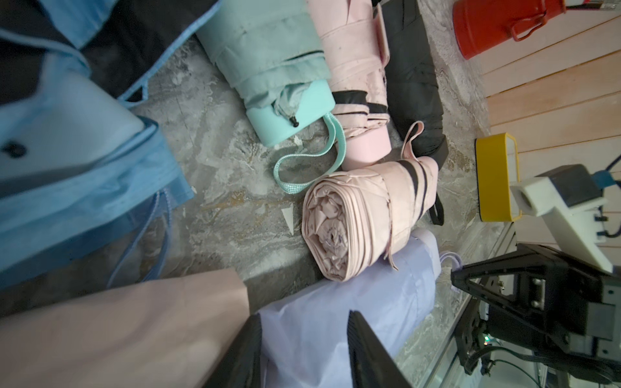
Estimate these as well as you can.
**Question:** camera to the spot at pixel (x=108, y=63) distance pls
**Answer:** 3.3 inches

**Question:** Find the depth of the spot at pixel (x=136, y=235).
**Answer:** 3.8 inches

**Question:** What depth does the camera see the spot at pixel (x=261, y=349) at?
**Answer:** 3.7 inches

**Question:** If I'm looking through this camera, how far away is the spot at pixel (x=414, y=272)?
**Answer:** 6.7 inches

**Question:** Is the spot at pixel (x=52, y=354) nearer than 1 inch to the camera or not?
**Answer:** no

